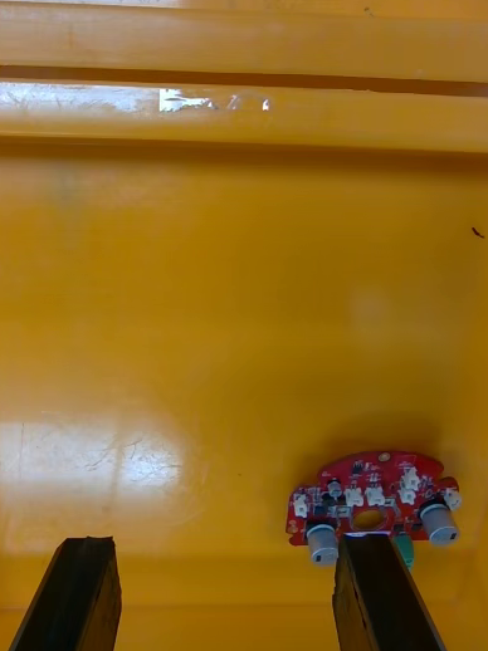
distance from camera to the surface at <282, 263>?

About 0.22 m

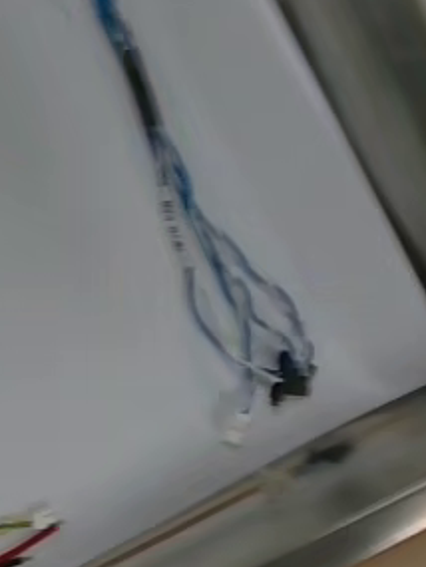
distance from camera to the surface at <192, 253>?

About 0.20 m

